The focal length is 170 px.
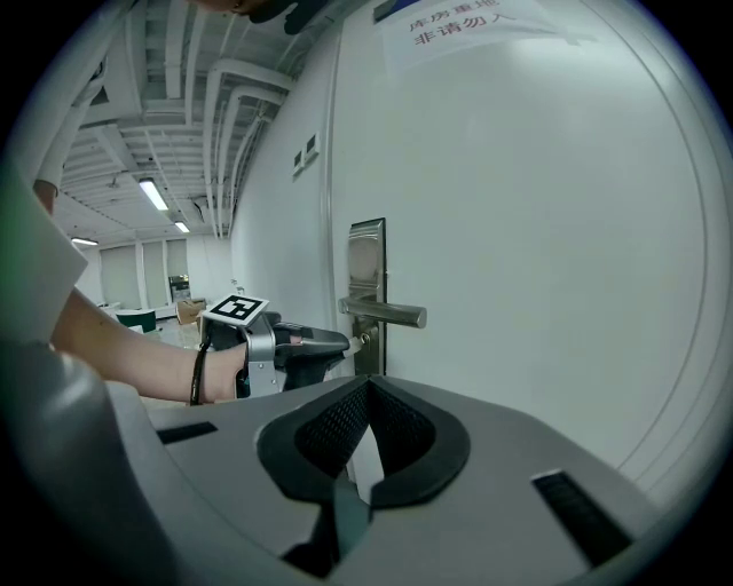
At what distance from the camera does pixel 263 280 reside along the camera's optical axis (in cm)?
114.7

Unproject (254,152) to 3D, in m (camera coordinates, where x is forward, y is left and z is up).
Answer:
(1.314, 1.194, 1.428)

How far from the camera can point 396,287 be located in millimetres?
251

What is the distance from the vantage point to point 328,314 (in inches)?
19.47

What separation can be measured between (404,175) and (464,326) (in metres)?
0.22

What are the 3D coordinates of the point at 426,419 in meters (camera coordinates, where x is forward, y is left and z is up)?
(0.059, -0.023, -0.053)

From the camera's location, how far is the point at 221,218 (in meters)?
2.86

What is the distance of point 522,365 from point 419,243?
19.6 cm

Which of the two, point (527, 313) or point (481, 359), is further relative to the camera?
point (481, 359)

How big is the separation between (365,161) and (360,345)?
31.9cm

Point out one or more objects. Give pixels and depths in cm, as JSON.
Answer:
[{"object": "door", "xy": [517, 228], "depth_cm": 14.0}, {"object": "handle", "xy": [384, 311], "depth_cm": 19.8}]

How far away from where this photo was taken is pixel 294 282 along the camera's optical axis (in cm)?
67.2

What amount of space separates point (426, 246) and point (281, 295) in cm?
83.6

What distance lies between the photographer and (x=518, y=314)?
0.492ft

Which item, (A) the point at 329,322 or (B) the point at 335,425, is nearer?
(B) the point at 335,425

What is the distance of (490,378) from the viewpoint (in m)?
0.17

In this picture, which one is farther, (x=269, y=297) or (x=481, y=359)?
(x=269, y=297)

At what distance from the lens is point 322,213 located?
1.413ft
